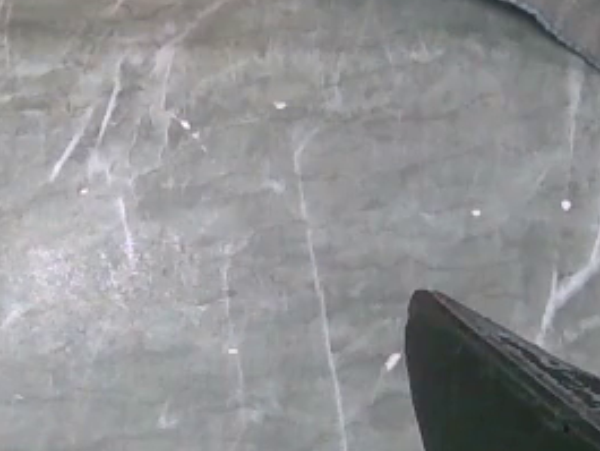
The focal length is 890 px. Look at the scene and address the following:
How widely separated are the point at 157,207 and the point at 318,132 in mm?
48

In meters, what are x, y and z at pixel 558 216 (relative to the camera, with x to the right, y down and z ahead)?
(0.065, -0.002, 0.238)

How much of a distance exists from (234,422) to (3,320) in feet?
0.209

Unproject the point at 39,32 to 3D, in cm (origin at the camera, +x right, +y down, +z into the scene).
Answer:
(-7.6, -5.6, 25.1)

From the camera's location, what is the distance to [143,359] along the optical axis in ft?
0.711

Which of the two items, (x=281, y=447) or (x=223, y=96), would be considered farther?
(x=223, y=96)

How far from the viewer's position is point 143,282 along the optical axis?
0.224 metres

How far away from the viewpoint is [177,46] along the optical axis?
25.2cm

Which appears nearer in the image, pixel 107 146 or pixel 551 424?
pixel 551 424

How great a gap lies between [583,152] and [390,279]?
0.063m

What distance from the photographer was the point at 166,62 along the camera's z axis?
9.82 inches

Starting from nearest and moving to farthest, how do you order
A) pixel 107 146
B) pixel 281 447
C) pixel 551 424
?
1. pixel 551 424
2. pixel 281 447
3. pixel 107 146

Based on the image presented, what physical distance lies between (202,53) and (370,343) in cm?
9.4

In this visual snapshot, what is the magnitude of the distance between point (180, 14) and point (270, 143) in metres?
0.050

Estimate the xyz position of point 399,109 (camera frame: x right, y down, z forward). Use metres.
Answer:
(0.026, -0.032, 0.247)

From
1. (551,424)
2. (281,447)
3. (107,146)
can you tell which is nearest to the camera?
(551,424)

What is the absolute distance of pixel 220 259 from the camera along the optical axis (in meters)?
0.228

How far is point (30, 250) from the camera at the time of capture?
8.88 inches

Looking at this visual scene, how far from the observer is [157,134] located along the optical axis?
24.0 centimetres

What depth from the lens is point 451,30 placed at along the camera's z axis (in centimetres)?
25.8

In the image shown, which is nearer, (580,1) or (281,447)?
(281,447)

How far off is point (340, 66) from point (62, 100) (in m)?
0.079

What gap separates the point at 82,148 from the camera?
0.780 feet
